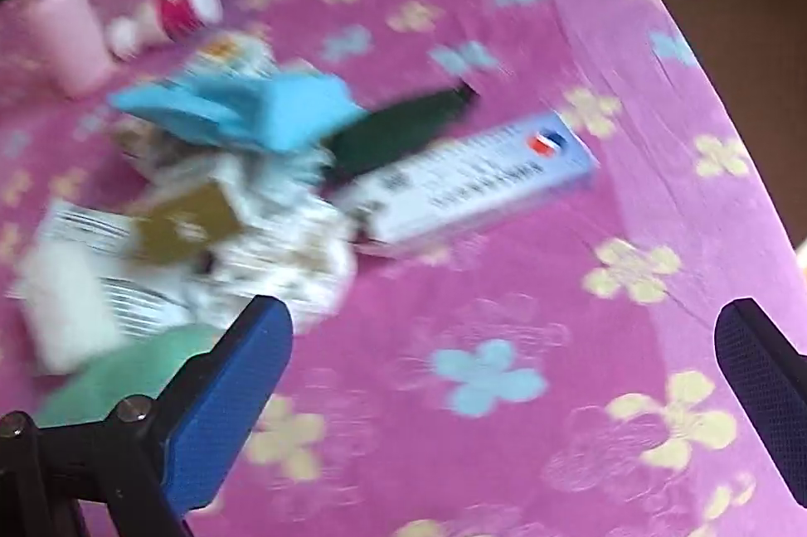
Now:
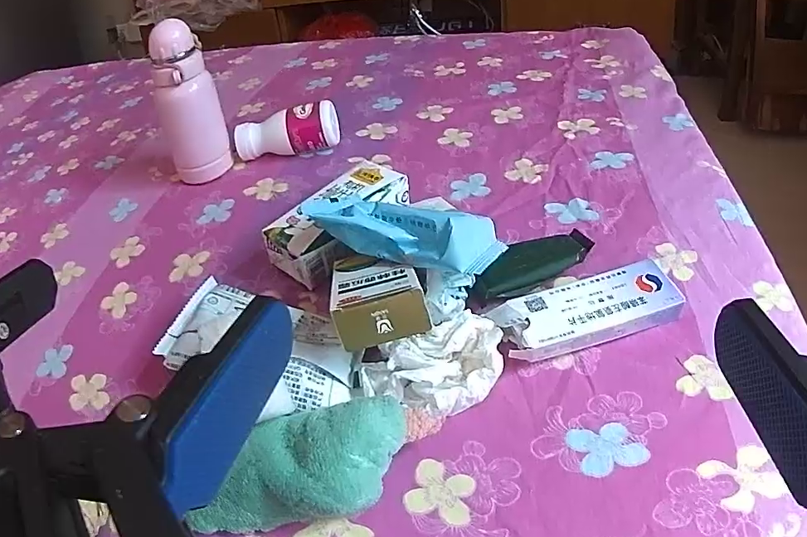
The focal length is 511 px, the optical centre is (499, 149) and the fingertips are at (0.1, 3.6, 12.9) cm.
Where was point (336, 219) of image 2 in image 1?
[155, 107]
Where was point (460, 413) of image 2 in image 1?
[309, 331]
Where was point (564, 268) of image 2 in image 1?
[437, 131]
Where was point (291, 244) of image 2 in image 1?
[138, 144]
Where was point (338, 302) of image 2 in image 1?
[147, 211]
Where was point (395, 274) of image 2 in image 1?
[206, 166]
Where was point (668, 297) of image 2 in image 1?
[573, 161]
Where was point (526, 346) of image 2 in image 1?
[378, 239]
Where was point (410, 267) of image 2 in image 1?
[231, 152]
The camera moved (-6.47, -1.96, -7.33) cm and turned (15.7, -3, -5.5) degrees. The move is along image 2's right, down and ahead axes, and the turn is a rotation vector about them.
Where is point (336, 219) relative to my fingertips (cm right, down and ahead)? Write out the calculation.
Same point in image 1: (155, 107)
Lens distortion: too large to triangulate
Depth by eye ≈ 29.3 cm
Right of the camera ≈ -9.7 cm
Down from the camera ≈ 4.2 cm
Offset = (right, down, depth) − fingertips = (-9.7, 4.2, 29.3) − (0.1, 3.6, 12.9) = (-9.8, 0.6, 16.4) cm
Is that point where the fingertips would close? no
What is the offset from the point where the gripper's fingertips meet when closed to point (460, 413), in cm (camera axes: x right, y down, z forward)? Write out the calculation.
Same point in image 1: (309, 331)
Lens distortion: too large to triangulate
Depth by eye ≈ 25.9 cm
Right of the camera ≈ -2.2 cm
Down from the camera ≈ 14.8 cm
Offset = (right, down, depth) − fingertips = (-2.2, 14.8, 25.9) − (0.1, 3.6, 12.9) = (-2.3, 11.2, 13.0) cm
Is that point where the fingertips would close? no
